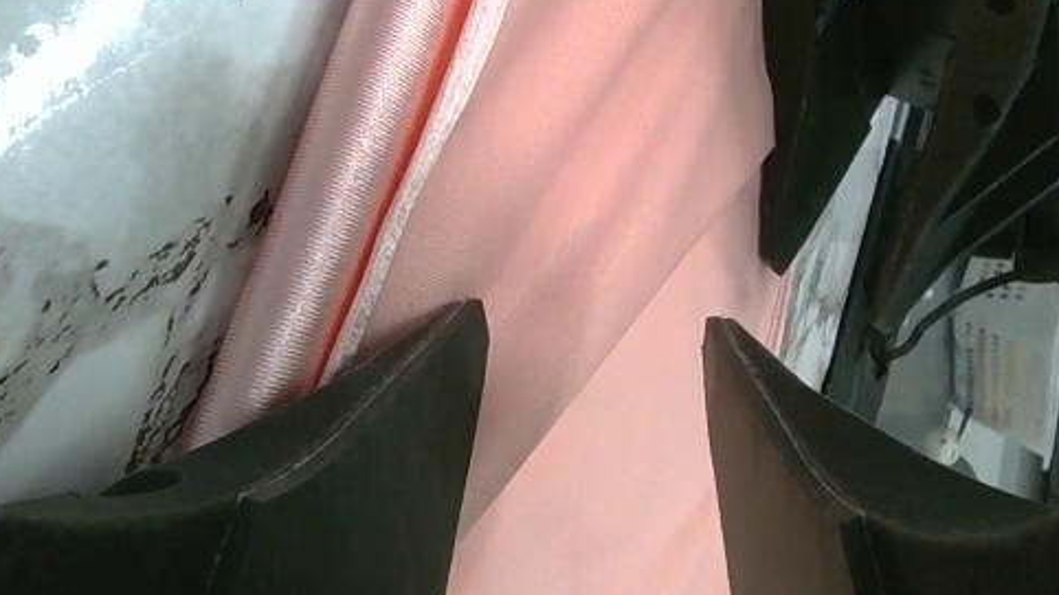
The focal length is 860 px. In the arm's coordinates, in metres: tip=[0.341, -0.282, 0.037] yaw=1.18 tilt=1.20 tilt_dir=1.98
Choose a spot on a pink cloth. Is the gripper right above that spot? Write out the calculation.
Pink cloth: pixel (539, 139)
Spot straight below the gripper: (492, 324)
Gap right in the image ~ 0.015 m
Gap up in the image ~ 0.033 m
Image right, in the arm's axes = (cos(yaw), sin(yaw)) = (cos(1.18), sin(1.18)) = (0.381, 0.925)
Image up, in the arm's axes = (-sin(yaw), cos(yaw)) = (-0.925, 0.381)
Move = gap right * image right + gap up * image up = 0.015 * (0.381, 0.925) + 0.033 * (-0.925, 0.381) = (-0.025, 0.026) m
New position = tip + move = (0.341, -0.282) + (-0.025, 0.026) = (0.316, -0.256) m
Distance to move = sqrt((-0.025)**2 + 0.026**2) = 0.036 m
Lined up (within 0.02 m)? 0.036 >= 0.02, so no
